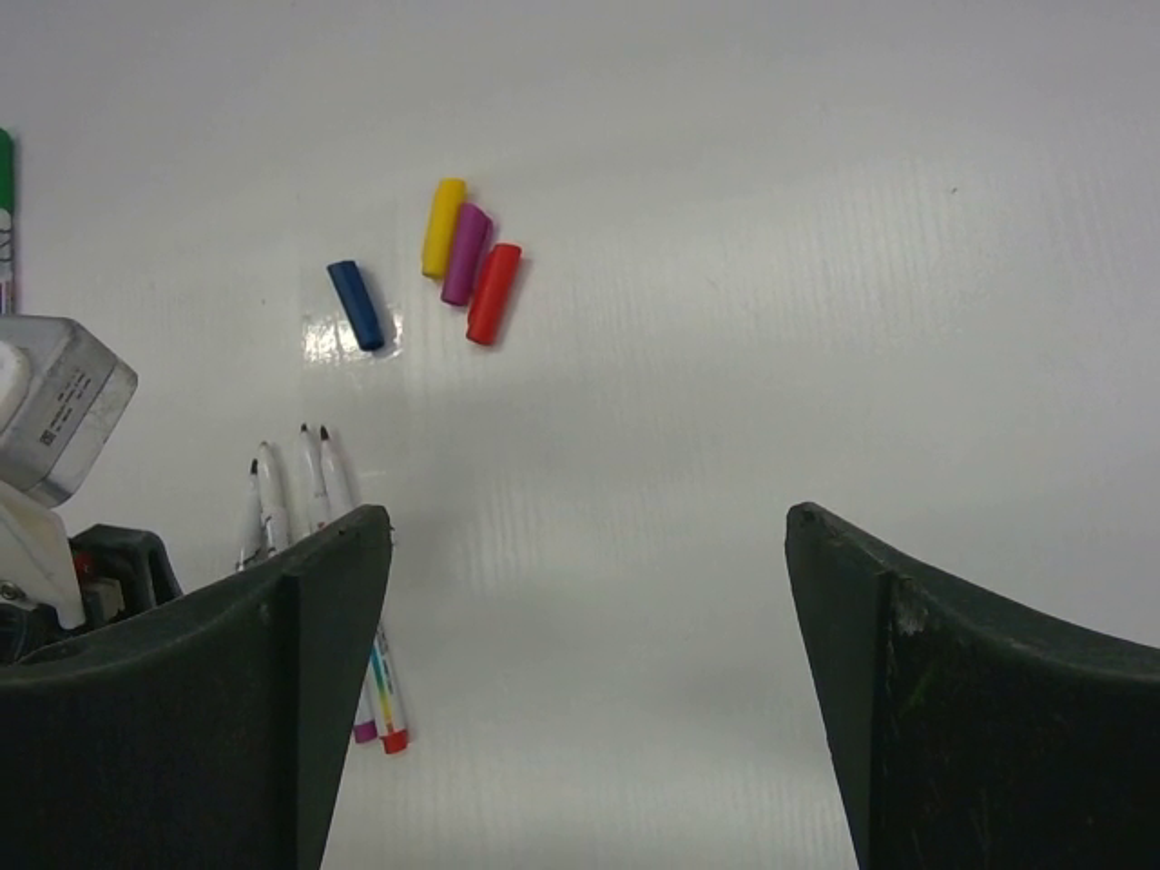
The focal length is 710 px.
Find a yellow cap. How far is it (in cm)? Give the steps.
Position in the image: (454, 189)
Opposite edges: (429, 275), (454, 179)
Size in the image = sqrt((454 - 429)**2 + (275 - 179)**2) = 99 px
Physical size ~ 4.2 cm
Depth = focal length * physical size / size in the image = 710 * 4.2 / 99 = 30.1 cm
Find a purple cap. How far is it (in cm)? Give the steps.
Position in the image: (473, 225)
Opposite edges: (454, 303), (478, 208)
Size in the image = sqrt((478 - 454)**2 + (303 - 208)**2) = 98 px
Physical size ~ 4.1 cm
Depth = focal length * physical size / size in the image = 710 * 4.1 / 98 = 29.7 cm
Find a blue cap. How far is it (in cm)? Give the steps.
Position in the image: (345, 272)
Opposite edges: (340, 262), (374, 348)
Size in the image = sqrt((374 - 340)**2 + (348 - 262)**2) = 92 px
Physical size ~ 4.0 cm
Depth = focal length * physical size / size in the image = 710 * 4.0 / 92 = 30.9 cm
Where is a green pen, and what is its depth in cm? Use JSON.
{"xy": [6, 200], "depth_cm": 34.6}
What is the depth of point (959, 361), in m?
0.261
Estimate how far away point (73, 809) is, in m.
0.062
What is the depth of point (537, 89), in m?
0.304
